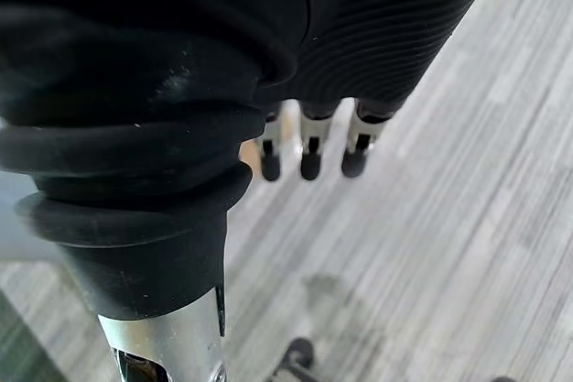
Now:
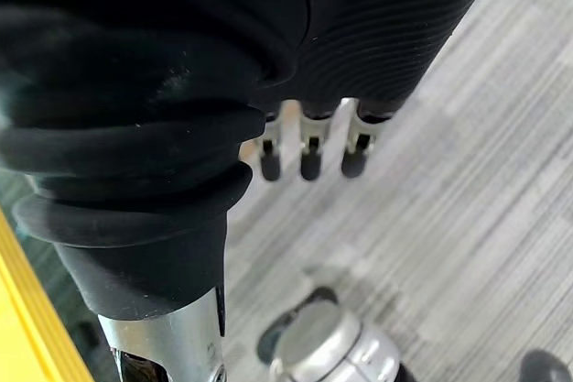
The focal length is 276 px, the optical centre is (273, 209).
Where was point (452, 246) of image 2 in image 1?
[424, 284]
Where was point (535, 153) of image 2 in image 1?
[483, 186]
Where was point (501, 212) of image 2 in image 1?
[462, 245]
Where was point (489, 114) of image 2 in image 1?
[436, 153]
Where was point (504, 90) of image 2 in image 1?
[446, 130]
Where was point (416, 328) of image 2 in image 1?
[403, 372]
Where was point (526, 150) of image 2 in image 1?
[475, 184]
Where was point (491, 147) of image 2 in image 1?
[443, 185]
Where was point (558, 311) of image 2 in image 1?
[531, 336]
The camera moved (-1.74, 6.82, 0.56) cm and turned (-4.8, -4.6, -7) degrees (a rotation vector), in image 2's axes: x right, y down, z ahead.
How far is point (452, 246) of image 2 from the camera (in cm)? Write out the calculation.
In image 1: (424, 284)
Lens distortion: small
Corrected for the turn = (424, 284) rotated by (4.8, 4.6, 7) degrees = (441, 282)
Disparity in y = 282 - 246 = 36 px
Pixels from centre = 282 - 209 = 73 px
Depth = (focal length × move down - pixels from centre × move ahead) / disparity = (276 × 6.82 - 73 × 0.56) / 36 = (1882.32 - 40.88) / 36 = 1841.44 / 36 = 51.2 cm
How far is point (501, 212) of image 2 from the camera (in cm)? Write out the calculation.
In image 1: (462, 245)
Lens distortion: small
Corrected for the turn = (462, 245) rotated by (4.8, 4.6, 7) degrees = (489, 248)
Disparity in y = 248 - 212 = 36 px
Pixels from centre = 248 - 209 = 39 px
Depth = (focal length × move down - pixels from centre × move ahead) / disparity = (276 × 6.82 - 39 × 0.56) / 36 = (1882.32 - 21.84) / 36 = 1860.48 / 36 = 51.7 cm
